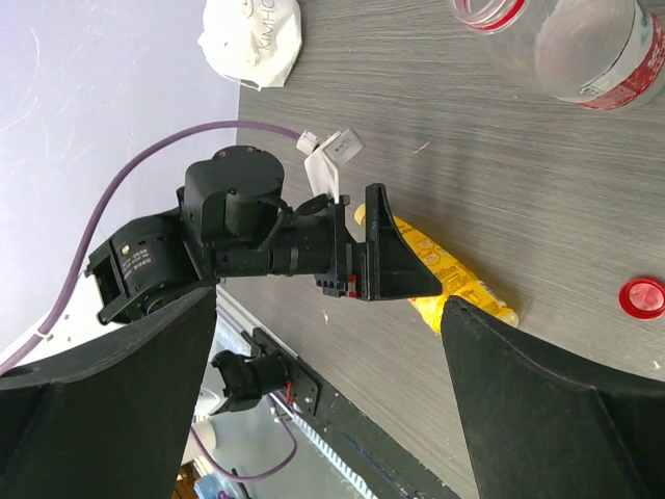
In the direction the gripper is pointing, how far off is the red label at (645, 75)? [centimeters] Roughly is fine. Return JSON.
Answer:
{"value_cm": 16}
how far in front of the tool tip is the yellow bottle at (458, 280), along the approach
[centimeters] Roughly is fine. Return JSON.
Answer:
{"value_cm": 15}
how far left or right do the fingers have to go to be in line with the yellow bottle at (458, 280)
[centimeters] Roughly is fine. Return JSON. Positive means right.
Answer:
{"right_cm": 13}
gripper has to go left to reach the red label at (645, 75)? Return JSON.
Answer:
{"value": false}
